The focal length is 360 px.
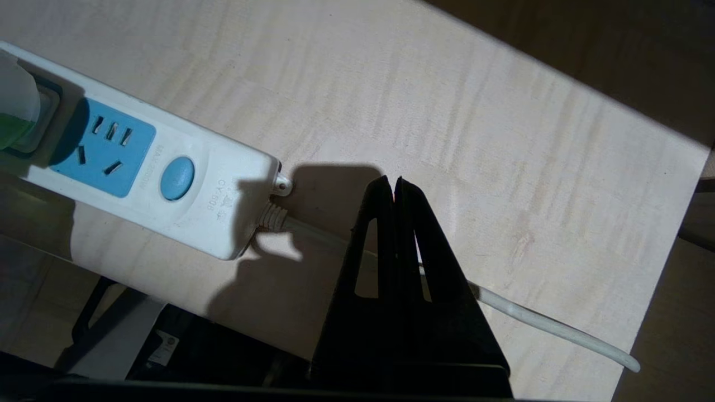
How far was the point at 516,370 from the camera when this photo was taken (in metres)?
0.199

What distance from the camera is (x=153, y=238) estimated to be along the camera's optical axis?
18.9cm

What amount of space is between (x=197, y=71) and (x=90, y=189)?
0.081m

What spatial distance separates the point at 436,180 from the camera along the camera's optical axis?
202mm

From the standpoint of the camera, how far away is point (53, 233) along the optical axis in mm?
186

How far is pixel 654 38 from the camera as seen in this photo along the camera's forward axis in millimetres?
214

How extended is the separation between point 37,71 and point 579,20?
0.279 meters

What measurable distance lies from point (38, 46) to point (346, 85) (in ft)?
0.538

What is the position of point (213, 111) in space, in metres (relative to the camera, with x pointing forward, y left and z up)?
(0.194, 0.078, 0.050)

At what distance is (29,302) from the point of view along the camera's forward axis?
89.4 cm

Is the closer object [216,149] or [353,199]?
[216,149]

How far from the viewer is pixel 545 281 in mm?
204

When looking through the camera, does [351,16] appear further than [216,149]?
Yes

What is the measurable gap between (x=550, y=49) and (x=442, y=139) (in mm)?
85

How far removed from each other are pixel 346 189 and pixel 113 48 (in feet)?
0.480

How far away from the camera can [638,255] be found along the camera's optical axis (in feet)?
0.691

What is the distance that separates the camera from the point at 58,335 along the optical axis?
89.8cm

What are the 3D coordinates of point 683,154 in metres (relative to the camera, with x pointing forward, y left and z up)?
(0.214, -0.195, 0.029)

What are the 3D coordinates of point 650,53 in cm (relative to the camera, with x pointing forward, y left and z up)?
(21.4, -17.5, 9.0)

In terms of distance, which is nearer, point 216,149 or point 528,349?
point 216,149
